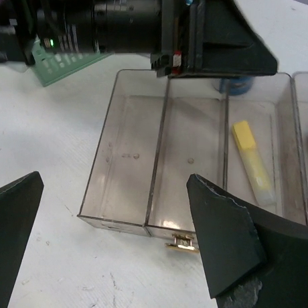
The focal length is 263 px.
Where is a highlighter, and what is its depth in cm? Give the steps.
Pixel: (252, 163)
Opposite edges: (238, 122), (268, 205)
Apparent size = sqrt((268 - 238)**2 + (205 - 122)**2) = 88 px
True size ~ 11.7 cm
Depth = focal length * true size / apparent size = 263 * 11.7 / 88 = 35.0 cm
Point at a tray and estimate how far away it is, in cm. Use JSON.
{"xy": [179, 160], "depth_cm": 37.5}
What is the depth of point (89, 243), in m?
0.345
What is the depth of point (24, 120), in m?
0.466
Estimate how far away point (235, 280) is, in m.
0.088
